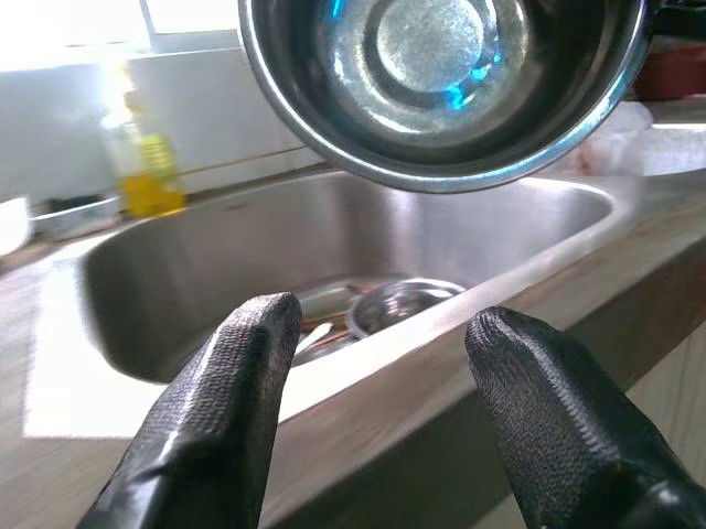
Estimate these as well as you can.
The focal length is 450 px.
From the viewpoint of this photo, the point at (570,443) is 6cm away.
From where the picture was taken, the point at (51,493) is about 16cm away.
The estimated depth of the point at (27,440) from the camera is 19cm.
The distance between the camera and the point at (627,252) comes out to 27cm.
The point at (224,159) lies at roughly 66cm from the camera.
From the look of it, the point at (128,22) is 63cm from the camera.
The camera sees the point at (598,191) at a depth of 41cm.
